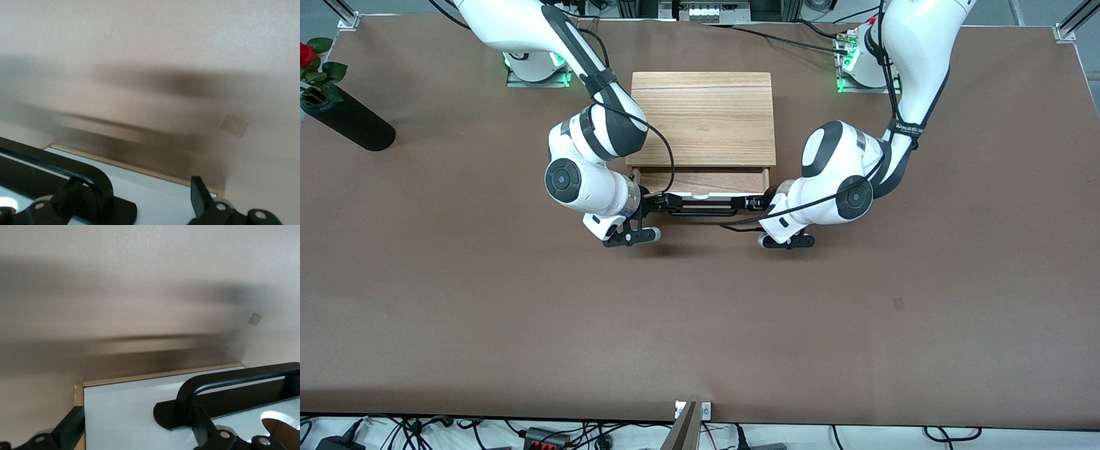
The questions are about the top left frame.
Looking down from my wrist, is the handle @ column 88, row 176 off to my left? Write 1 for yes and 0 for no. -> 1
